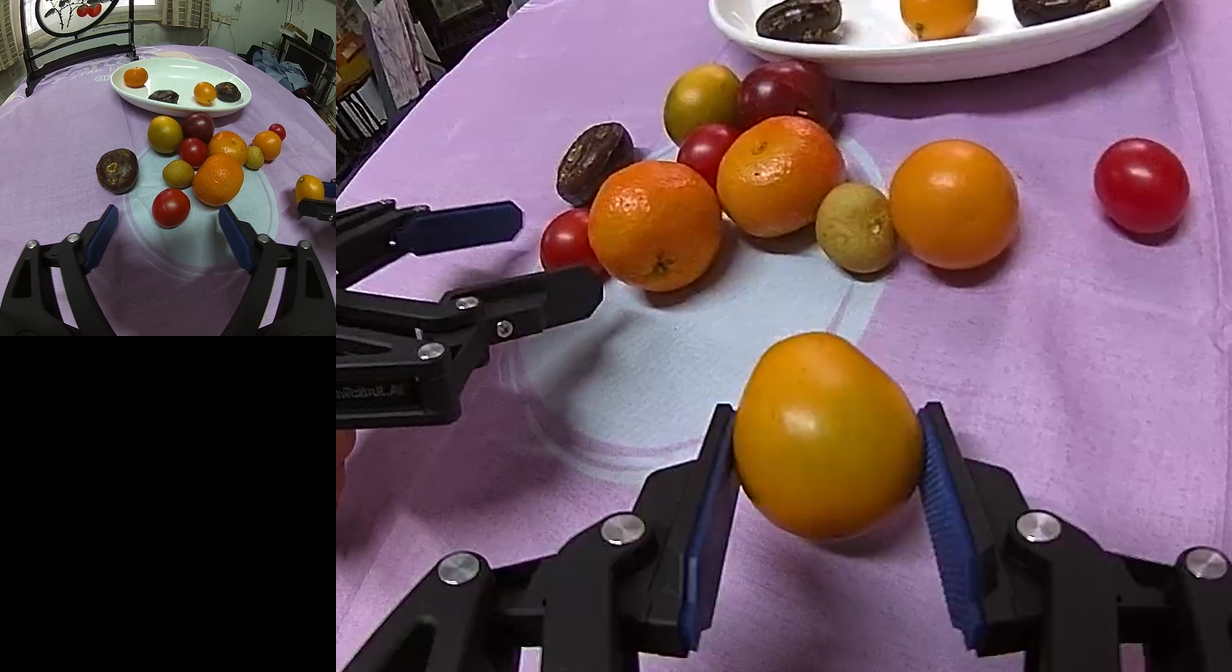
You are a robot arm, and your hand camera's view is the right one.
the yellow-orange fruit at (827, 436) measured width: 3.9 cm.
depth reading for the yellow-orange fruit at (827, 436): 9.8 cm.
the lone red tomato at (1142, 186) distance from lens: 14.6 cm.
